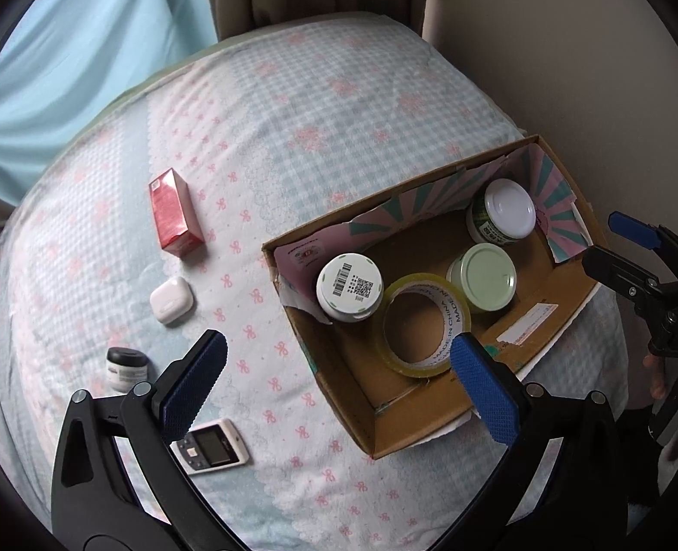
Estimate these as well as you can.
How far is the cardboard box at (340, 395) from me, looking through this camera?
6.8 in.
is pixel (343, 242) further away than 4 in from cam
Return a boolean.
True
Could you estimate how far pixel (423, 95) is from the camera?
13.2 in.
What's farther from the viewpoint: pixel (433, 90) or pixel (426, 231)?
Pixel (433, 90).
What distance separates pixel (440, 202) from the camera?
9.8 in.
Depth of pixel (401, 40) from the viewer?
14.6 in.
